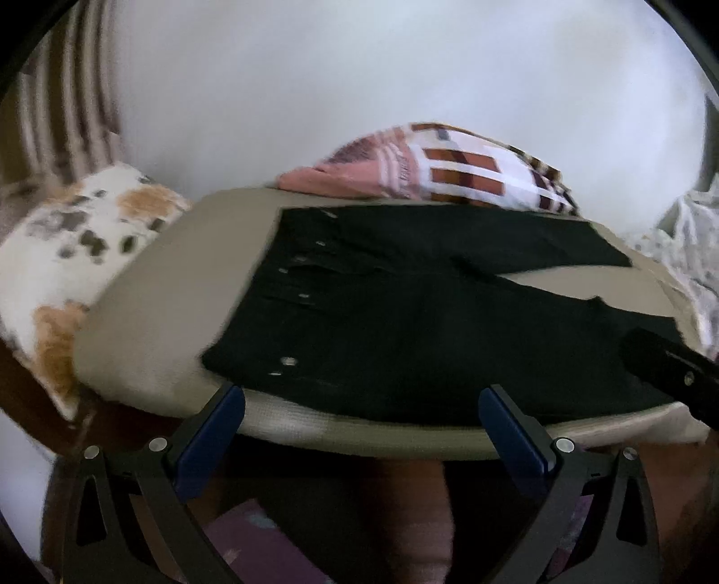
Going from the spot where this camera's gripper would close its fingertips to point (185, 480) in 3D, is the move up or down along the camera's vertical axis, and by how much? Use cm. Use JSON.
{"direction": "down", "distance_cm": 1.7}

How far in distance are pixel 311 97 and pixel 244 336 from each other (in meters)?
0.664

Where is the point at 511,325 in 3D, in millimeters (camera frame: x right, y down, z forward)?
(181, 26, 298)

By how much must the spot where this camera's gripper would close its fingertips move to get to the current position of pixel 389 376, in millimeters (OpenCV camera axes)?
(28, 35, 126)

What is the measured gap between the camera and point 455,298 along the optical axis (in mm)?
326

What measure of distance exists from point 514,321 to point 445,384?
131 millimetres

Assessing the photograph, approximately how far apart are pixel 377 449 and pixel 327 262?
24.7 centimetres

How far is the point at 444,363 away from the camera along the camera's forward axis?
26.5 cm

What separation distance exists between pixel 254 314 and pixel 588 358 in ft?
1.371

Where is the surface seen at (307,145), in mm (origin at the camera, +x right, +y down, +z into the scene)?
(-150, -450, 689)

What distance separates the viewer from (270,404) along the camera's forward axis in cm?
24.4

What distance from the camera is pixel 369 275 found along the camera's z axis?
13.65 inches

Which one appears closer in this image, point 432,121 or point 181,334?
point 181,334

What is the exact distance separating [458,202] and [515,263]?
0.673 feet

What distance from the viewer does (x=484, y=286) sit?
1.129ft

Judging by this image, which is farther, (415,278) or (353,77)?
(353,77)

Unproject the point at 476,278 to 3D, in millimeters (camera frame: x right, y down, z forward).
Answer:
(159, -34, 356)

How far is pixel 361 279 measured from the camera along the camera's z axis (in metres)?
0.339

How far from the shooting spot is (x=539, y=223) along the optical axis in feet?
1.707

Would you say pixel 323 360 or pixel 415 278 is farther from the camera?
pixel 415 278

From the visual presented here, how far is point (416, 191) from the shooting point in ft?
1.747

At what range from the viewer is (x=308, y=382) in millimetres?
250

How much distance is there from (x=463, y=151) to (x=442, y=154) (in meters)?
0.066

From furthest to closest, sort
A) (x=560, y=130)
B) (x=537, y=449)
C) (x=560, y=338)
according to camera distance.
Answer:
(x=560, y=130), (x=560, y=338), (x=537, y=449)

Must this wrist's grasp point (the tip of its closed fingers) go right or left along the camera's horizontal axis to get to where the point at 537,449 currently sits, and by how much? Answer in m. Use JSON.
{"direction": "right", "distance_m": 0.054}

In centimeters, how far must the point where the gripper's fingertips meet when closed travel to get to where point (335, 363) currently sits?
13.7

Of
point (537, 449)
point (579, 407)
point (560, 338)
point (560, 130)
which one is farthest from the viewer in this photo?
point (560, 130)
